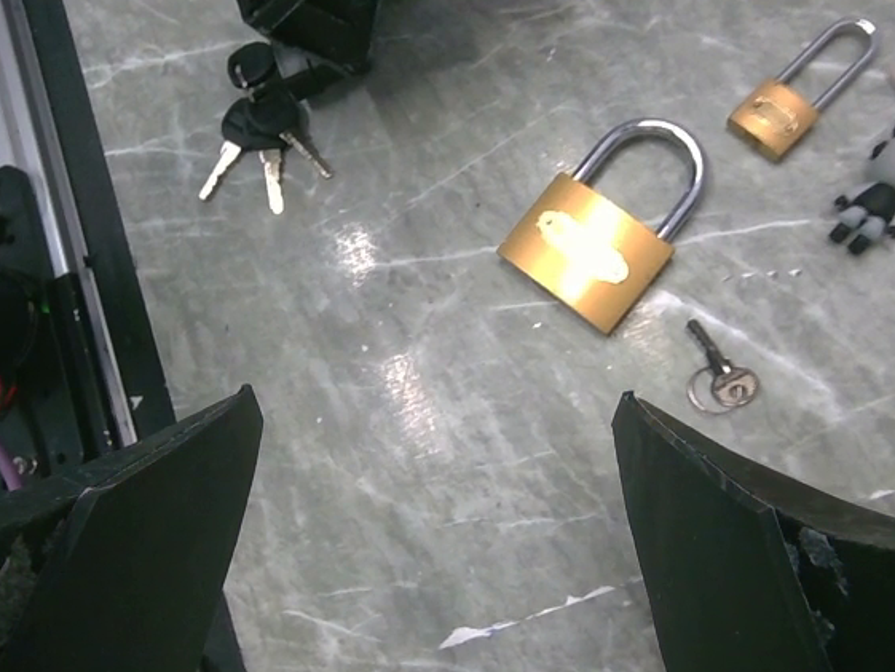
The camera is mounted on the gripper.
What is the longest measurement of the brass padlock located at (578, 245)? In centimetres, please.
9.9 cm
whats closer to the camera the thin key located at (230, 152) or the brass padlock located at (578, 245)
the brass padlock
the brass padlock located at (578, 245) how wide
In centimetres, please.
6.0 cm
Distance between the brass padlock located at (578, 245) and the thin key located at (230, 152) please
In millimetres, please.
209 mm
